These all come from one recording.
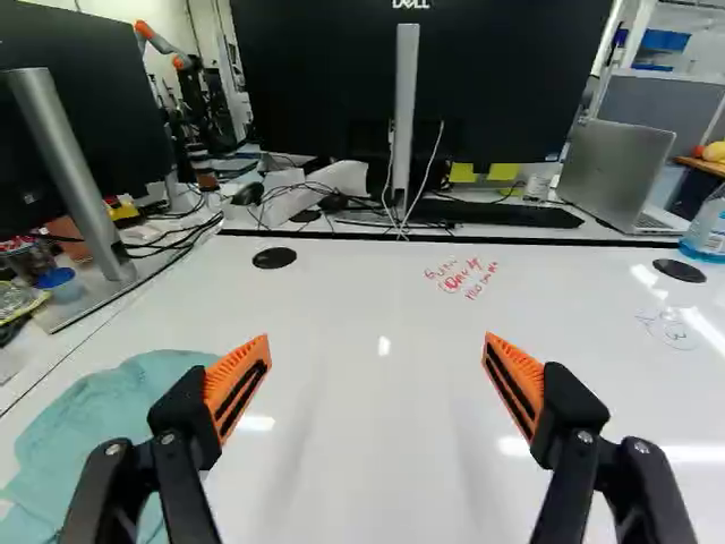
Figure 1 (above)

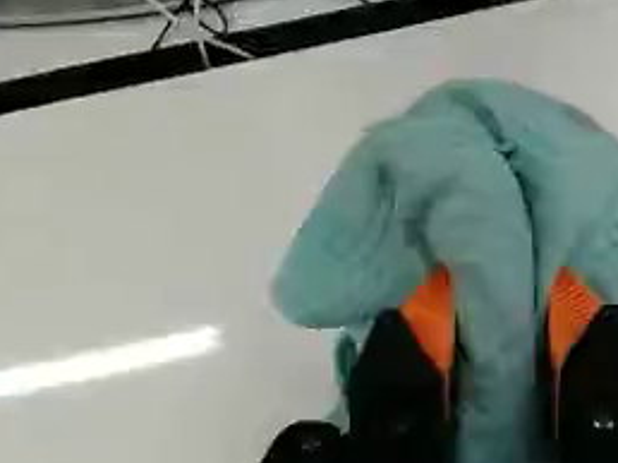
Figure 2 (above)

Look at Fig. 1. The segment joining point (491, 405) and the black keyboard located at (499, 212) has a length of 21.2 inches.
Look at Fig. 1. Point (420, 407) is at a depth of 11.8 inches.
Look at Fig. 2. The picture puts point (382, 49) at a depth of 16.8 inches.
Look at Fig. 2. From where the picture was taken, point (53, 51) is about 20.0 inches away.
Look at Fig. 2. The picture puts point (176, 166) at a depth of 16.9 inches.
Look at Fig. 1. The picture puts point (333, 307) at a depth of 17.2 inches.
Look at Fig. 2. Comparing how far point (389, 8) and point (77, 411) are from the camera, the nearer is point (77, 411).
